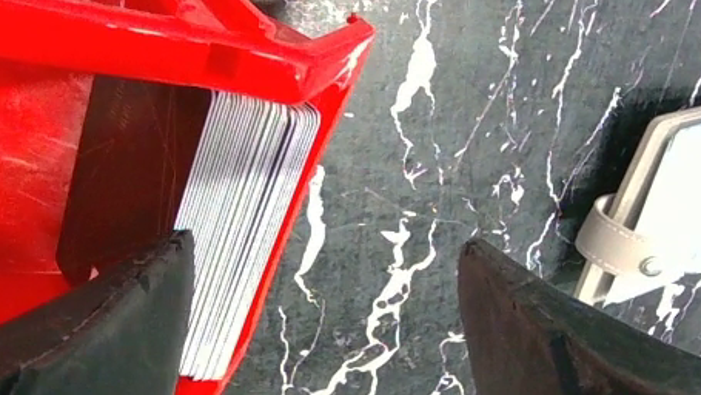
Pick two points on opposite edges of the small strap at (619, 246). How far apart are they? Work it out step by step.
Real size ≈ 3.6 cm
Opposite edges: (587, 216), (652, 278)
Apparent size = √((652 − 587)² + (278 − 216)²) = 90 px
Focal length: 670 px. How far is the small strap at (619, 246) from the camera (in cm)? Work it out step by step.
Distance from the camera = focal length × real size / apparent size = 670 × 3.6 / 90 = 26.8 cm
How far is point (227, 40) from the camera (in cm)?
11.3
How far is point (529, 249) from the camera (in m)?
0.31
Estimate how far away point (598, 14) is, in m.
0.25
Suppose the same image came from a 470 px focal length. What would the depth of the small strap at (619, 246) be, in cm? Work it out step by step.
Distance from the camera = focal length × real size / apparent size = 470 × 3.6 / 90 = 18.8 cm
